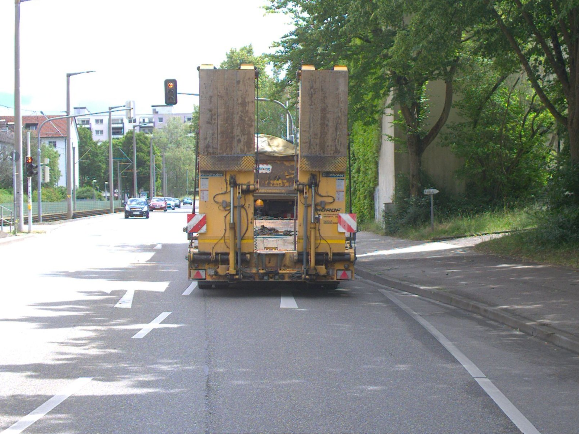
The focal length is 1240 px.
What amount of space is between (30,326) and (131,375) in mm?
4310

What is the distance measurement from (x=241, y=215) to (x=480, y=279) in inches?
208

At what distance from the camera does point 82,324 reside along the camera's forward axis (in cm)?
1505

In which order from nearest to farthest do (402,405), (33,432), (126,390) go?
(33,432) < (402,405) < (126,390)

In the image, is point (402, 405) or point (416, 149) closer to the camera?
point (402, 405)

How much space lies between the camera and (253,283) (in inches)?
725

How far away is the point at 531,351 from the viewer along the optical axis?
12.8 metres

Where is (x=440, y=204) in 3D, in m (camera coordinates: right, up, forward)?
(4.87, 0.38, 39.94)

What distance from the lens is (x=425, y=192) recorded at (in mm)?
40334

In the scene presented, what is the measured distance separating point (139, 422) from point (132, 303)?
953cm

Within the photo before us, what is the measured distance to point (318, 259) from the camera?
18.2 meters

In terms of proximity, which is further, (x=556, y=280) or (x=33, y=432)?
(x=556, y=280)

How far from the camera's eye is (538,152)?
3967 centimetres

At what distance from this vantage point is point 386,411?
9.11 metres

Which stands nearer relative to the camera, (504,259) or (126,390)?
(126,390)

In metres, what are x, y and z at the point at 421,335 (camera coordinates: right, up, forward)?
(1.52, -1.34, 14.22)

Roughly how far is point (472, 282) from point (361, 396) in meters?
11.1

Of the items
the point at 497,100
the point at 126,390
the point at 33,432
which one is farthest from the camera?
the point at 497,100

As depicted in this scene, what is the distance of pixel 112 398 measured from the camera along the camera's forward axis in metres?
9.58

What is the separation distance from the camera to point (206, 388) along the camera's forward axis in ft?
33.2

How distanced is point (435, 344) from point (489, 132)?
2616 centimetres

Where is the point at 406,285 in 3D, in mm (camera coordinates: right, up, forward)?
(1968, -1156, 20956)

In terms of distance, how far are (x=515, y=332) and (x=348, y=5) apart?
50.6 ft
